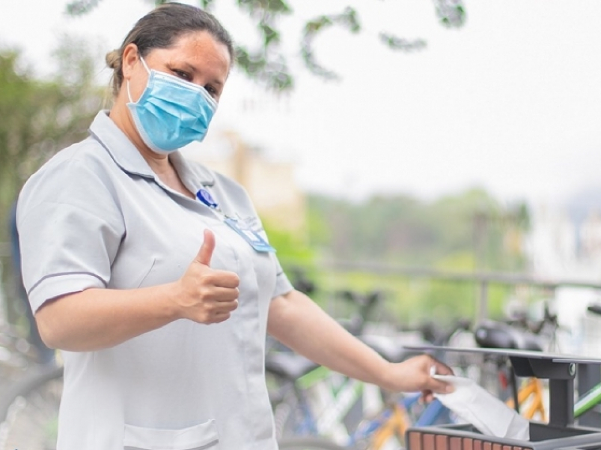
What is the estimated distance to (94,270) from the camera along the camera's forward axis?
140cm

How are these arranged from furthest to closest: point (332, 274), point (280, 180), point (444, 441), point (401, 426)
point (280, 180) → point (332, 274) → point (401, 426) → point (444, 441)

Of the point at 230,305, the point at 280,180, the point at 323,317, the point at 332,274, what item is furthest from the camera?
the point at 280,180

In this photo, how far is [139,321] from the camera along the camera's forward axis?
1333 mm

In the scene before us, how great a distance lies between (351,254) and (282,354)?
128 ft

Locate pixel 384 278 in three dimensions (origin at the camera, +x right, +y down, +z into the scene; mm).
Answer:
(656, 416, 6812)

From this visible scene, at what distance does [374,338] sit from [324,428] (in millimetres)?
553

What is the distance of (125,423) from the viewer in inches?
58.6

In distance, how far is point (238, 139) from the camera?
13.7m

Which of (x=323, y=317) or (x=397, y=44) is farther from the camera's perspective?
(x=397, y=44)

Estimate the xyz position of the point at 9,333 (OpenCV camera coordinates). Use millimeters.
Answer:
(-1533, 571, 4582)

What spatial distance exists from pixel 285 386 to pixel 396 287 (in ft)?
11.2

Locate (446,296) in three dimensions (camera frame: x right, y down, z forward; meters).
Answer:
(1.36, 0.67, 8.06)

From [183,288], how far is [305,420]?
9.16ft

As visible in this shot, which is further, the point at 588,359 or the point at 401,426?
the point at 401,426

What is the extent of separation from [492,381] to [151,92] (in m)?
2.51

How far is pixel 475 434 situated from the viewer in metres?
1.56

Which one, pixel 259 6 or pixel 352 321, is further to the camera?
pixel 352 321

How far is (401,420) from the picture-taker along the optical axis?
3.69 m

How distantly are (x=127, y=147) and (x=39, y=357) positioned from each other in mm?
3099

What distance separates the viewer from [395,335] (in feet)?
17.5

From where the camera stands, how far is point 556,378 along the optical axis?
5.26ft

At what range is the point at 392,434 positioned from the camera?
371 centimetres
